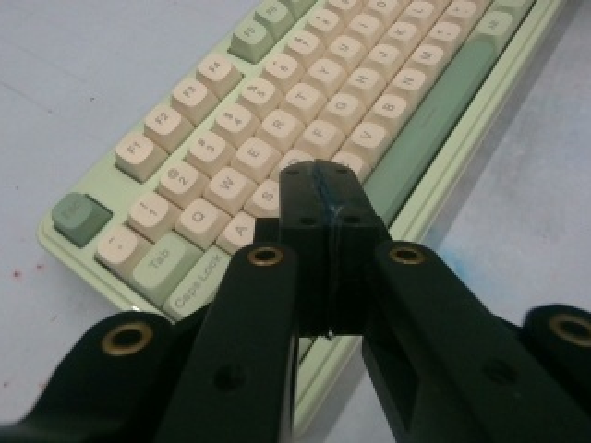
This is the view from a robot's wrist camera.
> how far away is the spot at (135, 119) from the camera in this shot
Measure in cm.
24.1
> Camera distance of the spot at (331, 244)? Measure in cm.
8.7
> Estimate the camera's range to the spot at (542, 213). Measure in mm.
180
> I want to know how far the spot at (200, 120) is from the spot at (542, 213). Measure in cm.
16.3
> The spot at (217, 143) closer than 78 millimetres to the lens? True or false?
false
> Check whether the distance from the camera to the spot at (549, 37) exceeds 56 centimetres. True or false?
false
